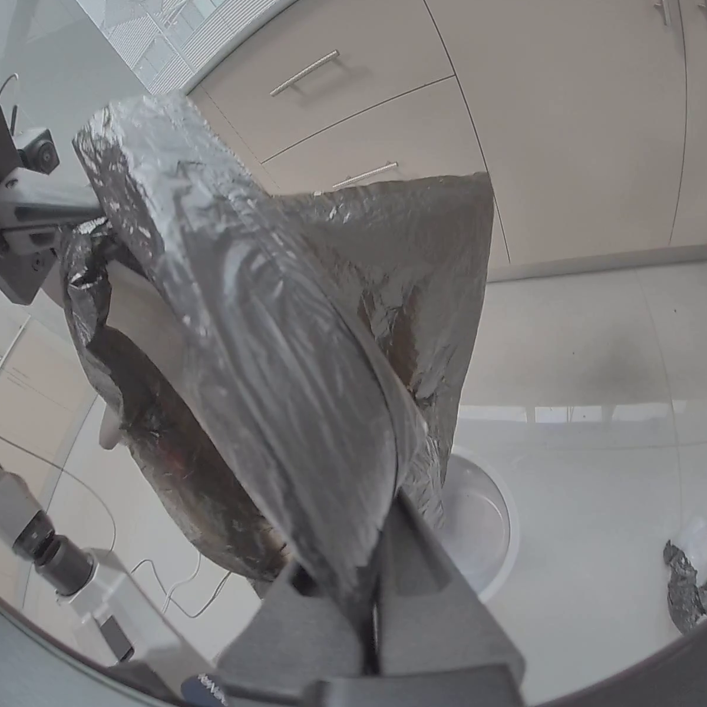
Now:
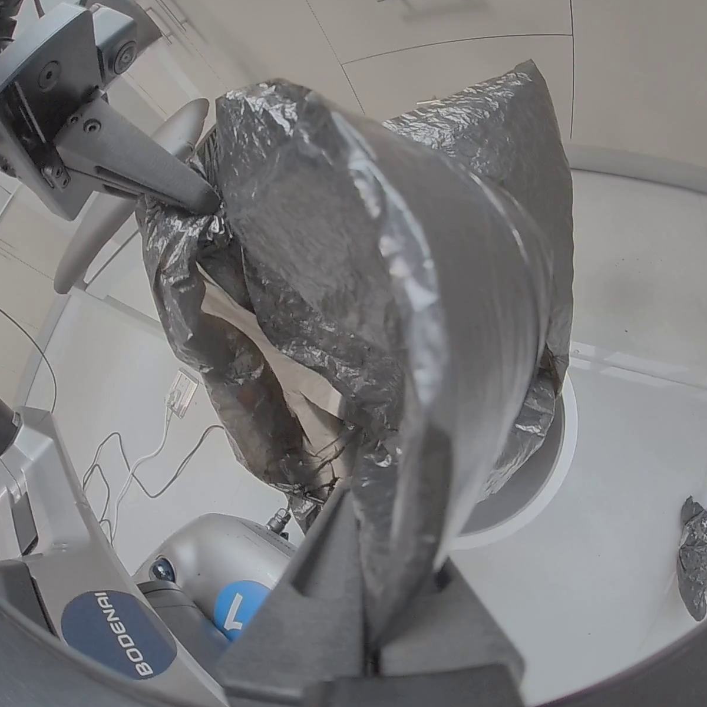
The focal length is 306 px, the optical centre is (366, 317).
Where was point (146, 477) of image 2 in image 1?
[183, 600]
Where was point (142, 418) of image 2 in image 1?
[173, 546]
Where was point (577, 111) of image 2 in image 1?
[506, 238]
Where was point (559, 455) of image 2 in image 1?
[507, 541]
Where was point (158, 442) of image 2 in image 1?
[192, 568]
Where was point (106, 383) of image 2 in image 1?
[131, 513]
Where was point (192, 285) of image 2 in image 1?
moved
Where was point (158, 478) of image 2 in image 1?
[195, 600]
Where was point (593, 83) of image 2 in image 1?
[513, 216]
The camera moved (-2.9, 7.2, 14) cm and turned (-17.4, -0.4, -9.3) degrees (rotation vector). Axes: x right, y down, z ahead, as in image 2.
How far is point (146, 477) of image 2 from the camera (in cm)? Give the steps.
Match in image 1: (183, 600)
Lens distortion: too large to triangulate
Depth: about 70.3 cm
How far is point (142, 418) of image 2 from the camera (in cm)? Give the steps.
Match in image 1: (173, 546)
Lens distortion: too large to triangulate
Depth: about 80.9 cm
